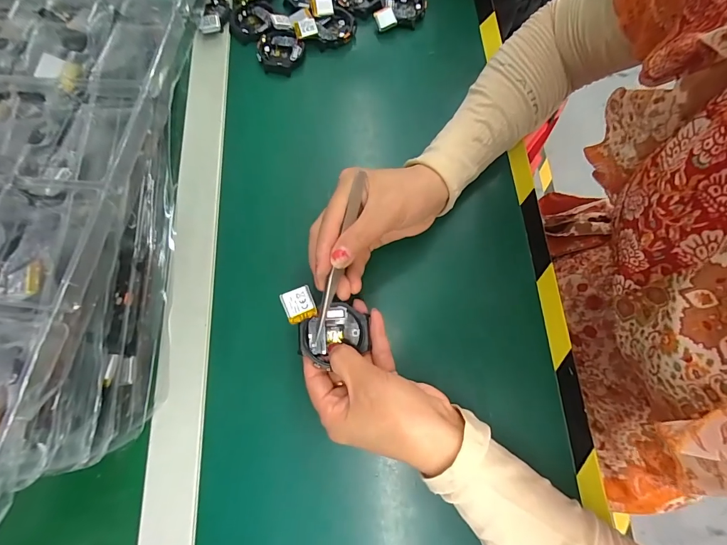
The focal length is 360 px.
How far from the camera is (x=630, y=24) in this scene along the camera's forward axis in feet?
0.81

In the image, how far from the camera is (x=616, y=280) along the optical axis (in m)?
0.26

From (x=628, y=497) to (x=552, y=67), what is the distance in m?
0.45

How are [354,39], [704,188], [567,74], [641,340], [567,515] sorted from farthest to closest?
1. [354,39]
2. [567,74]
3. [641,340]
4. [567,515]
5. [704,188]

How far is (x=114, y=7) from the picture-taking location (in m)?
0.26

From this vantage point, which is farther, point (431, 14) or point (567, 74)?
point (431, 14)

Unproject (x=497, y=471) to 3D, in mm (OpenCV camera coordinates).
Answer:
(80, 119, 216)

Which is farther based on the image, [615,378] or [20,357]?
[615,378]

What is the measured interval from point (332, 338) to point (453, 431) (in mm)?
108

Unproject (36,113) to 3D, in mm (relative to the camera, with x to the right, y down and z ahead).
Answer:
(-224, -109, 249)

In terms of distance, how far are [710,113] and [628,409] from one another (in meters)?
0.27

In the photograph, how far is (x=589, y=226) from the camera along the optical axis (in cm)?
39.9

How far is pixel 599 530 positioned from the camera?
21.8 centimetres

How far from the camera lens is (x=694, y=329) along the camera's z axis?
0.20m

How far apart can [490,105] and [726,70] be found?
0.15m

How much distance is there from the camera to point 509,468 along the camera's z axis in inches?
8.81

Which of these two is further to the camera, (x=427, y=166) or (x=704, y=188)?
(x=427, y=166)

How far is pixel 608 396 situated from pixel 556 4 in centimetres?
36.7

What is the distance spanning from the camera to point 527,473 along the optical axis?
9.13 inches

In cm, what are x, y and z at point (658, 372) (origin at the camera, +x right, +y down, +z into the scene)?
(18.3, 6.2, 22.2)

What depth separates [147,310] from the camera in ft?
1.03

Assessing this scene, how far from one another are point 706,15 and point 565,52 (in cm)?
11.8

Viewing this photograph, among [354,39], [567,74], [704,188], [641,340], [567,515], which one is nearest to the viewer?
[704,188]
